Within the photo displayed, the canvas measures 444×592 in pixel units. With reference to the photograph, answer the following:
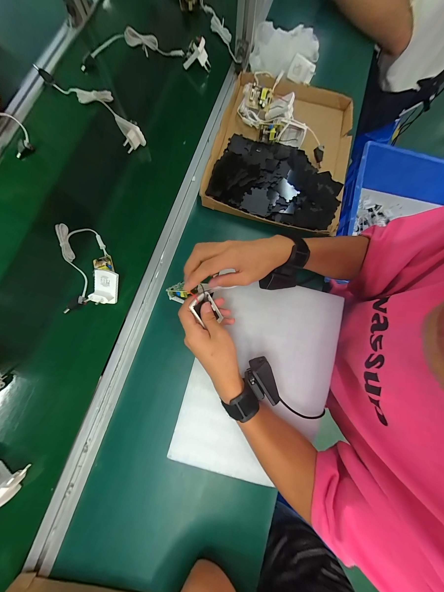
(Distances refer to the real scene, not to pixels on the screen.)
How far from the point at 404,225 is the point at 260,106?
381 millimetres

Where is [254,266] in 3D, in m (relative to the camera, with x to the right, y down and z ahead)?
(0.045, -0.042, 0.263)

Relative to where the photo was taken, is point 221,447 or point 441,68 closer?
point 221,447

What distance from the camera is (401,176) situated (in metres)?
0.794

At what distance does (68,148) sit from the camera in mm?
603

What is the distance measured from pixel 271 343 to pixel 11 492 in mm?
464

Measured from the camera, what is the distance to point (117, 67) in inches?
20.63

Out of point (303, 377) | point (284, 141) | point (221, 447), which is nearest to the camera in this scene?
point (221, 447)

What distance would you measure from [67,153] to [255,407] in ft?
2.957

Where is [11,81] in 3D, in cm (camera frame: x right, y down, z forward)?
(-64.4, -65.6, 57.3)

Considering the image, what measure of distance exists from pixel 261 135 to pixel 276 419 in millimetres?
546

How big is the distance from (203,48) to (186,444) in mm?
832

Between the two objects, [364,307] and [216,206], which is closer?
[364,307]

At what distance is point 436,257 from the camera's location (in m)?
0.228

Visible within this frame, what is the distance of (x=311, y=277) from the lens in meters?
0.360

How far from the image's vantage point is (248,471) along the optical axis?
0.980 feet

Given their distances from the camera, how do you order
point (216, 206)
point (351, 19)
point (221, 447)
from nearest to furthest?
point (221, 447) < point (216, 206) < point (351, 19)

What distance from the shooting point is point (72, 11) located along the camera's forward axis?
482 mm

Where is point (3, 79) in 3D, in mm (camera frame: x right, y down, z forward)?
(-657, -654, 566)

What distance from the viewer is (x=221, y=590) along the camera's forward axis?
254 millimetres

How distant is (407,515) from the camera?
170mm

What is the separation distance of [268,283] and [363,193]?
0.920 meters

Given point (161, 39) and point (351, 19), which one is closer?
point (351, 19)
